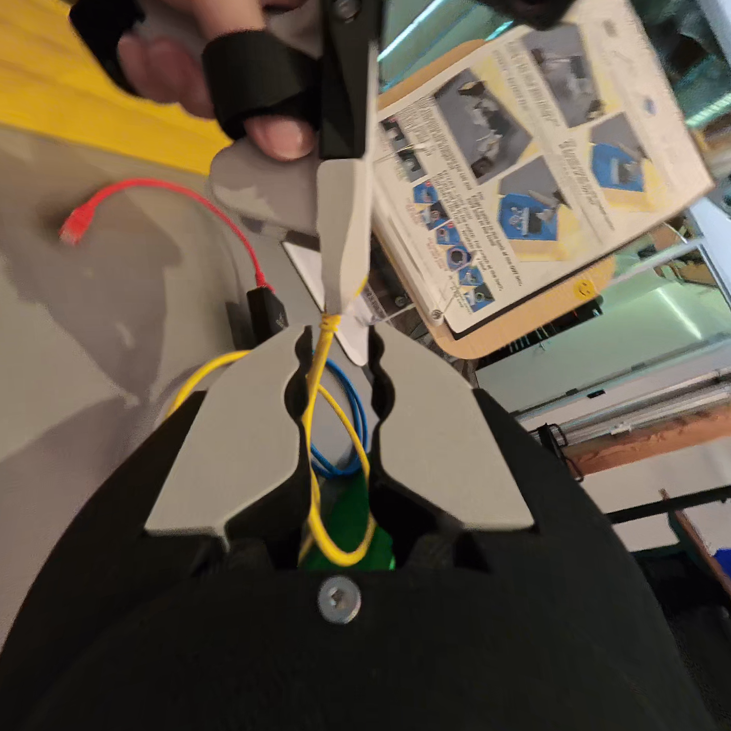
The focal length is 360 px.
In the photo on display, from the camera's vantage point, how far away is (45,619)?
0.05 meters

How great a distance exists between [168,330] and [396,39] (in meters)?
5.96

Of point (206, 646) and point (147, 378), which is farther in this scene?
point (147, 378)

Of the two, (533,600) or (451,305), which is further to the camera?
(451,305)

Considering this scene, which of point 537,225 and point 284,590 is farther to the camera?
point 537,225

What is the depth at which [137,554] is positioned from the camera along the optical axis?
0.193ft

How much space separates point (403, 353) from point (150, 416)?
204 millimetres

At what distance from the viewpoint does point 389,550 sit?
0.760 ft

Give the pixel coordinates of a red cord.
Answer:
(203, 203)

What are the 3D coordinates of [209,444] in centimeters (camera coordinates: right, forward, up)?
(-3.5, 7.8, -1.7)

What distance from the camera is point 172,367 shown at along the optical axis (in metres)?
0.27

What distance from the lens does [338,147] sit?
0.11 m

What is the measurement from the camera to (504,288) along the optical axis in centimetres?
44.9

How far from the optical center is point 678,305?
155.76 inches

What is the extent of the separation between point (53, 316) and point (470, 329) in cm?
40.2

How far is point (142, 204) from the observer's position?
303 mm

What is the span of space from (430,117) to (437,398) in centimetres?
45.4

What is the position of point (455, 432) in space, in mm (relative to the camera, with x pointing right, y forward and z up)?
(20, 84, -15)
